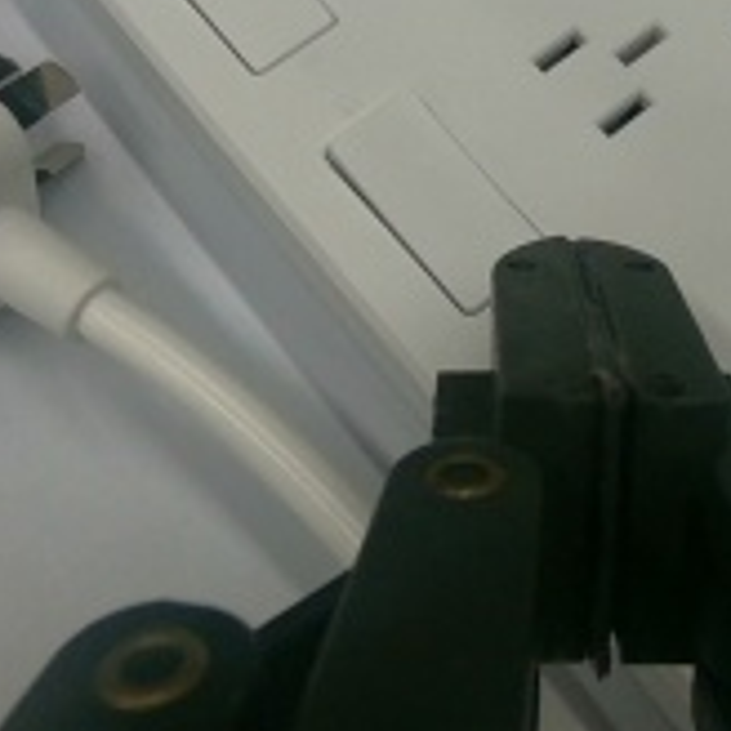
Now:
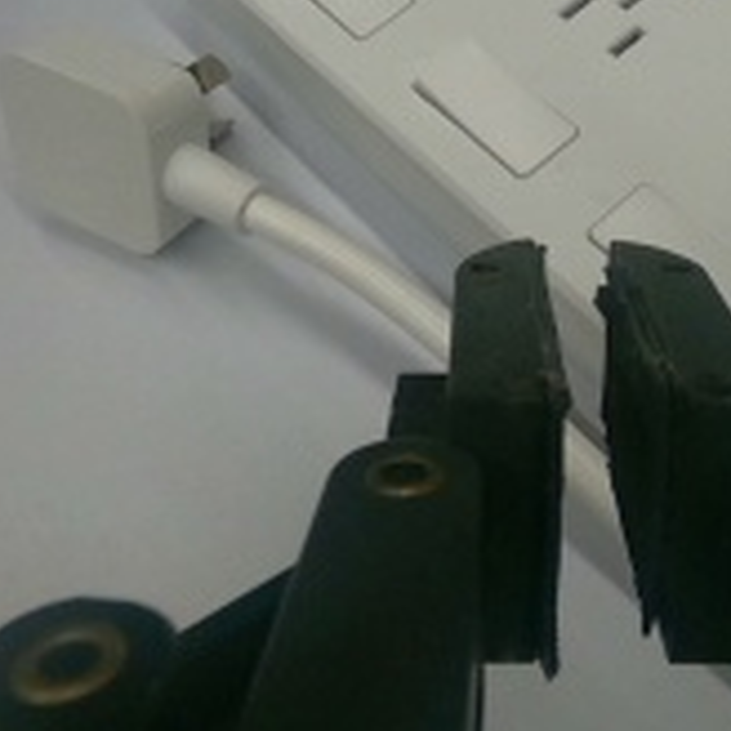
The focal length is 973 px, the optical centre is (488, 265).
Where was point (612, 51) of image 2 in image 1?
[604, 127]
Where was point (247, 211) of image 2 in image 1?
[83, 316]
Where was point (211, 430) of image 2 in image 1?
[28, 600]
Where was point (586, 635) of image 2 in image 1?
out of view
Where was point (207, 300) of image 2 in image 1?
[33, 407]
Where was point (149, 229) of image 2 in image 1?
out of view
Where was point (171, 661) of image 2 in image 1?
on the gripper
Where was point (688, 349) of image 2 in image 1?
on the gripper
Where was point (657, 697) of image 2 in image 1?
out of view
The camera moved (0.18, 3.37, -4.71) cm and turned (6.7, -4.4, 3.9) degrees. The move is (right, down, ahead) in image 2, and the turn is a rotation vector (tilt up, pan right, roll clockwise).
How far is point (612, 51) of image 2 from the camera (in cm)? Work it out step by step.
Match in image 1: (604, 127)
Lens distortion: small
With the camera's turn undone = (604, 127) rotated by (-6.7, 4.4, -3.9) degrees = (673, 231)
Shift in y = 231 - 51 = 180 px
Pixels from centre = 231 - 265 = -34 px
Depth = (focal length * move down - pixels from centre * move ahead) / shift = (973 * 3.37 - (-34) * (-4.71)) / 180 = (3279.01 - 160.14) / 180 = 3118.87 / 180 = 17.3 cm
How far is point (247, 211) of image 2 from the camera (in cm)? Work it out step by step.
Match in image 1: (83, 316)
Lens distortion: small
With the camera's turn undone = (83, 316) rotated by (-6.7, 4.4, -3.9) degrees = (171, 453)
Shift in y = 453 - 211 = 242 px
Pixels from centre = 453 - 265 = 188 px
Depth = (focal length * move down - pixels from centre * move ahead) / shift = (973 * 3.37 - 188 * (-4.71)) / 242 = (3279.01 - (-885.48)) / 242 = 4164.49 / 242 = 17.2 cm
